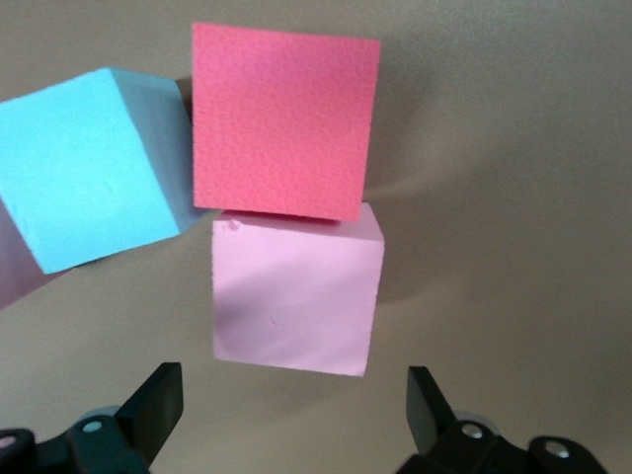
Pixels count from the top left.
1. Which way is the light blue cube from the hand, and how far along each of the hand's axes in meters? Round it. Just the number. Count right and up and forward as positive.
-0.07, +0.09, -0.02
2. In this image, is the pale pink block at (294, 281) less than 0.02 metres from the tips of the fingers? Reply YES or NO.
NO.
